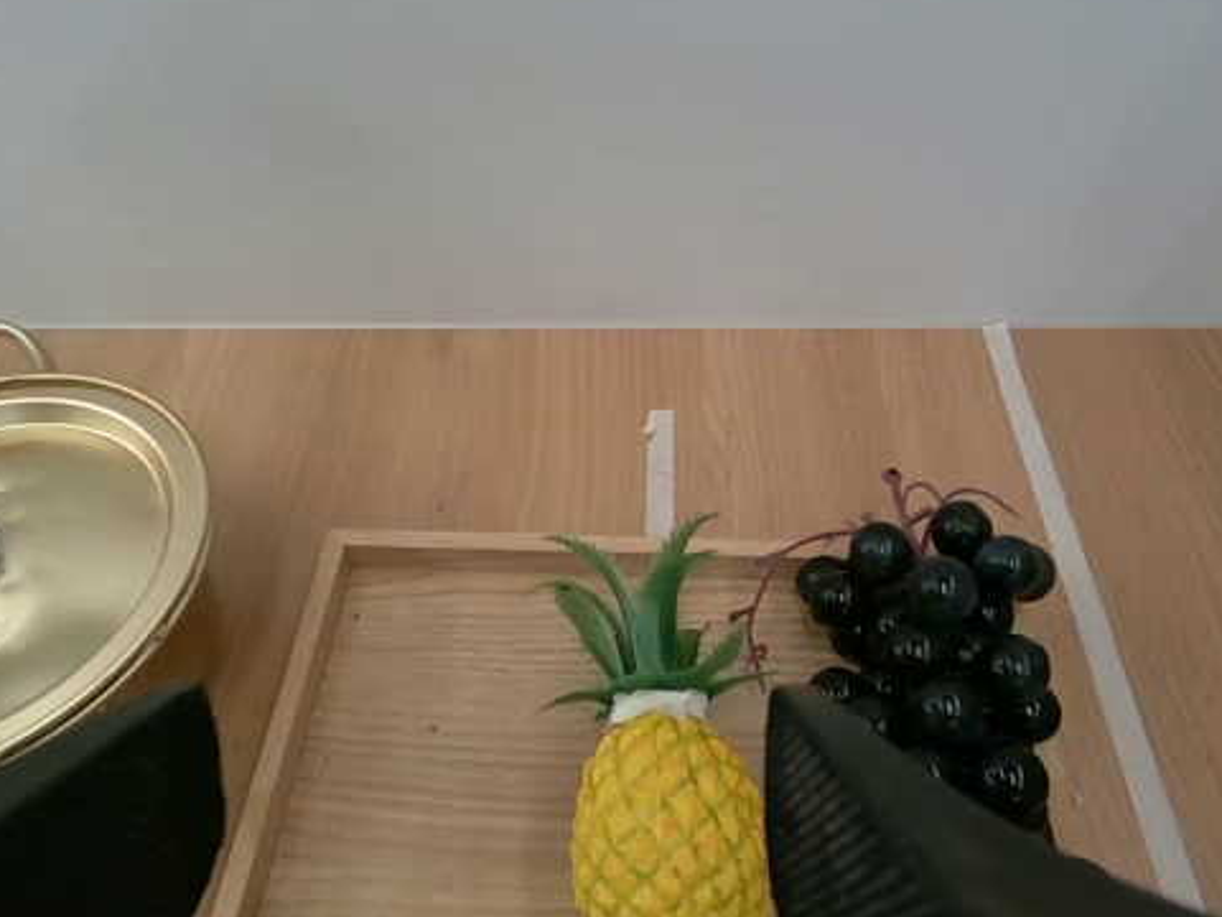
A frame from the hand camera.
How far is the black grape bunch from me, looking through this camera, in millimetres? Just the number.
312
